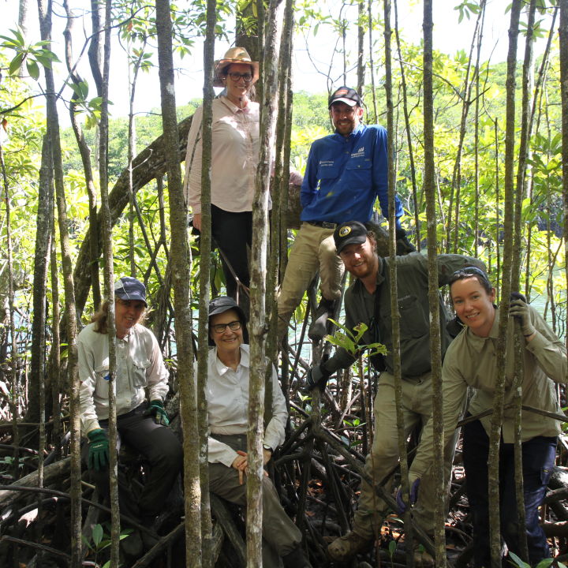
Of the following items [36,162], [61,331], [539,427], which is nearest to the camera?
[539,427]

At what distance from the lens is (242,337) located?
291cm

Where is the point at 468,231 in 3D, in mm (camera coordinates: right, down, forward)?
(1734, -494, 5289)

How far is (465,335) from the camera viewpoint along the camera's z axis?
2.34m

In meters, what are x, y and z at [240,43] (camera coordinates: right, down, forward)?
(-0.30, -1.67, 3.91)

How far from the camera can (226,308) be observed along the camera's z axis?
2.76 meters

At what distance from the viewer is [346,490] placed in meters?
3.34

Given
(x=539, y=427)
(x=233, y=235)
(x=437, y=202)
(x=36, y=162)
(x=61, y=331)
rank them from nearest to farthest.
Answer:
(x=539, y=427), (x=233, y=235), (x=61, y=331), (x=437, y=202), (x=36, y=162)

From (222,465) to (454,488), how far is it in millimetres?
1744

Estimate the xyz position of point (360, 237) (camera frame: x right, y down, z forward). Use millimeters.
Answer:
(370, -228, 2730)

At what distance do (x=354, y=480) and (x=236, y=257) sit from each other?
1.66 meters

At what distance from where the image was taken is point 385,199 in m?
3.20

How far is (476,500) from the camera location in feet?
8.11

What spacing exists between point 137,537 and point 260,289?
2221 mm

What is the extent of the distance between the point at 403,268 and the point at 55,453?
96.0 inches

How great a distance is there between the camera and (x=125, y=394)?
2.99 meters

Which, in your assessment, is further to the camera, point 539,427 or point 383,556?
point 383,556

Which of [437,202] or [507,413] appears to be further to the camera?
[437,202]

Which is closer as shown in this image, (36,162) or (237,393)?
(237,393)

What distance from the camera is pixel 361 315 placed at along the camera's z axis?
2893mm

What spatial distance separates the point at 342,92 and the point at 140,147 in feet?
73.1

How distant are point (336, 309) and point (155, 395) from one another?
46.4 inches

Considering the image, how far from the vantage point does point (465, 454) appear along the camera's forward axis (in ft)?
8.31
